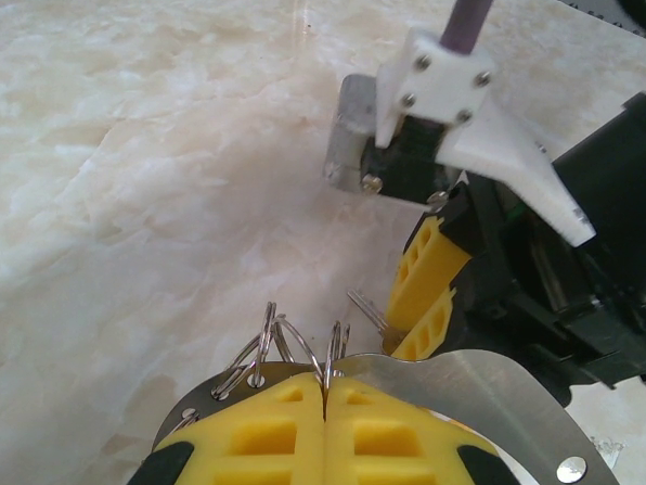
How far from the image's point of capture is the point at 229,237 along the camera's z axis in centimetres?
25.1

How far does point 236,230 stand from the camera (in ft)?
0.835

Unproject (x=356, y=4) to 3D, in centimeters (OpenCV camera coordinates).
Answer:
(3.4, -24.1, 43.1)

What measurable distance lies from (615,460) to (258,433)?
210 mm

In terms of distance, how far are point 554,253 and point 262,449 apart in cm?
9.7

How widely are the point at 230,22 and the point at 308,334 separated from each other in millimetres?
308

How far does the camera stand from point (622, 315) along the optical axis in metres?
0.112

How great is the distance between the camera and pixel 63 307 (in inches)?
8.48

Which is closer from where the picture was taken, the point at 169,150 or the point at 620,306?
the point at 620,306

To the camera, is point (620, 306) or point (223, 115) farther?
point (223, 115)

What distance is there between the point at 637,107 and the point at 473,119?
0.211 ft

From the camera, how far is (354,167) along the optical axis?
4.69 inches

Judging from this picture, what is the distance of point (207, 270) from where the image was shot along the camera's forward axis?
0.777 feet

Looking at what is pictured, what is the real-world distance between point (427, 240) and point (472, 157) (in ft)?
0.277

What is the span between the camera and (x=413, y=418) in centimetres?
7.3

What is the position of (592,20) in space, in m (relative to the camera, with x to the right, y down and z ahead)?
(0.303, -0.250, 0.474)

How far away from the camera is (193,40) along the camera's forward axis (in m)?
0.363

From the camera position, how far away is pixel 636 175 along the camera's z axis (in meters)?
0.122

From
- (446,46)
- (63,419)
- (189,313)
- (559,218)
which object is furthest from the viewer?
(189,313)

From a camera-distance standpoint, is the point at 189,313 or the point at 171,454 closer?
the point at 171,454

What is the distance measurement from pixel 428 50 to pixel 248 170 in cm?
20.2

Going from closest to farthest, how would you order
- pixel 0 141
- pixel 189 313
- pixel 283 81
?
pixel 189 313
pixel 0 141
pixel 283 81

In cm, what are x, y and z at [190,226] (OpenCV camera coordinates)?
(-7.9, -1.0, 25.3)
